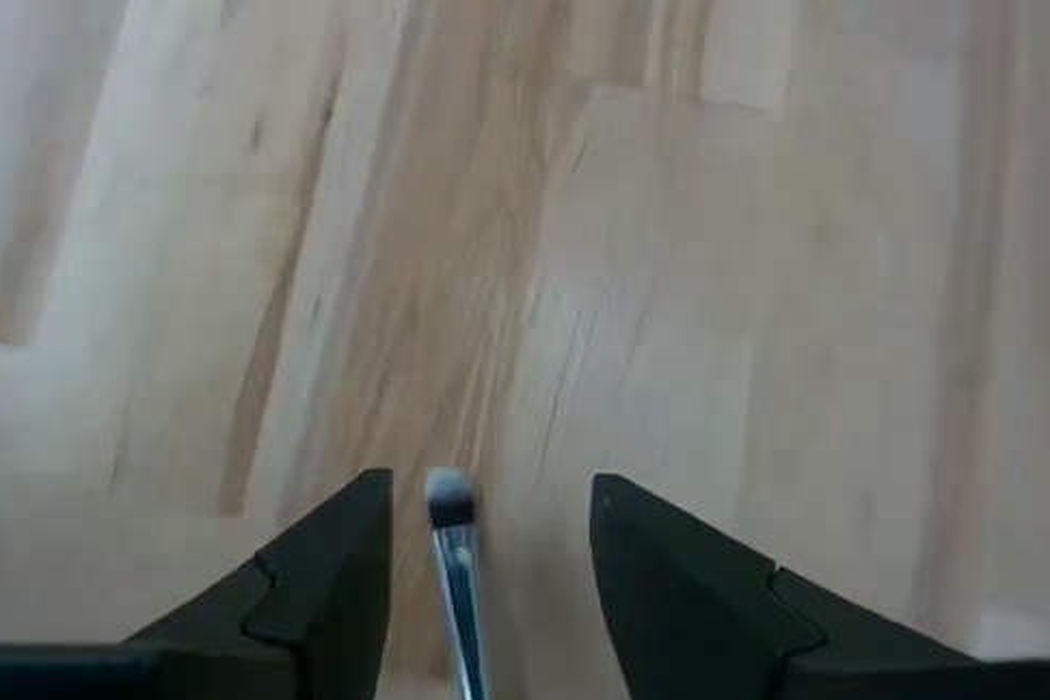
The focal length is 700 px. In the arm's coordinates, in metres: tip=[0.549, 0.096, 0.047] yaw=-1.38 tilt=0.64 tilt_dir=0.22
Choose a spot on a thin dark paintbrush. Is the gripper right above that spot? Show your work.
Thin dark paintbrush: pixel (463, 647)
Going straight down, the gripper lands at: (490, 528)
Gap right in the picture ≈ -0.005 m
Gap up in the picture ≈ -0.020 m
Picture right, in the arm's axes = (cos(yaw), sin(yaw)) = (cos(-1.38), sin(-1.38)) = (0.190, -0.982)
Picture up, in the arm's axes = (-sin(yaw), cos(yaw)) = (0.982, 0.190)
Move = gap right · picture right + gap up · picture up = -0.005 · (0.190, -0.982) + (-0.020) · (0.982, 0.190) = (-0.021, 0.001) m
New position = tip + move = (0.549, 0.096) + (-0.021, 0.001) = (0.528, 0.097) m
Distance to move = √((-0.021)² + 0.001²) = 0.021 m
Lined up (within 0.02 m)? 0.021 ≥ 0.02, so no
